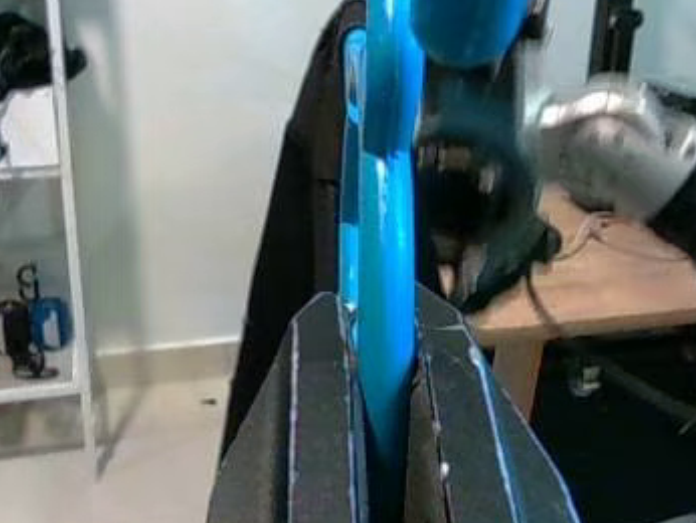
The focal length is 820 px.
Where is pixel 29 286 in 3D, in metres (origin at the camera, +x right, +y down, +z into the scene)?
(-0.603, 0.046, 1.504)

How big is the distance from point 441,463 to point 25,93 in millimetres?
1291

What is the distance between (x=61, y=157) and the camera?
1.272 meters

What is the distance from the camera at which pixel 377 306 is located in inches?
3.32

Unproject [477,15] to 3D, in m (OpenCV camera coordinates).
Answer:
(0.011, -0.021, 0.068)

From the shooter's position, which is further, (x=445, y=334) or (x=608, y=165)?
(x=608, y=165)

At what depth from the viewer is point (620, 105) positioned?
0.394m

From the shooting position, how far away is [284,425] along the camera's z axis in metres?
0.077

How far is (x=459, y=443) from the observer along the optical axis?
0.243ft

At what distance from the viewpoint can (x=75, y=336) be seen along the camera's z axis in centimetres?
141.4

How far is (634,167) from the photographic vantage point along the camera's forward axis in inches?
15.78

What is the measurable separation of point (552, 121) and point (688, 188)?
0.074 meters

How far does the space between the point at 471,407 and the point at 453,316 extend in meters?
0.014

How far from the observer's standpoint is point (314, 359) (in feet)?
0.277

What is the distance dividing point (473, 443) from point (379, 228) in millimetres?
25

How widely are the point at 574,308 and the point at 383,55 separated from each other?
0.676 meters

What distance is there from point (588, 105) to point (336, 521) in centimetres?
36.5

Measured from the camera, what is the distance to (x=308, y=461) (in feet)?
0.238

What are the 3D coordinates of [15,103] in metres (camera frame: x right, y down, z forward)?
(-0.521, -0.248, 1.226)
